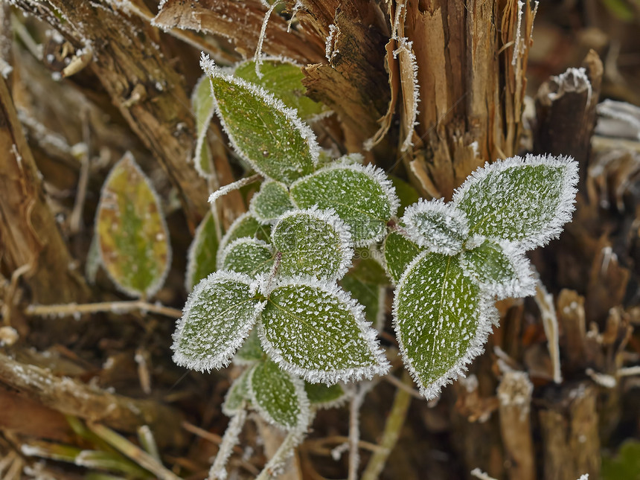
The span of the twig @ (x=103, y=309) from edge to edge is 0.3 cm.
The frost-covered green leaf @ (x=132, y=231) is roughly 2.3 cm across.
The distance from the twig @ (x=103, y=309) to the frost-covered green leaf @ (x=132, y=231) is 2.7 cm.
The maximum extent of the frost-covered green leaf @ (x=132, y=231) is roughly 4.6 cm.
From the look of it, the twig @ (x=103, y=309) is 25.0 cm from the camera.
Lengthwise, the twig @ (x=103, y=309) comes in at around 5.0 cm.
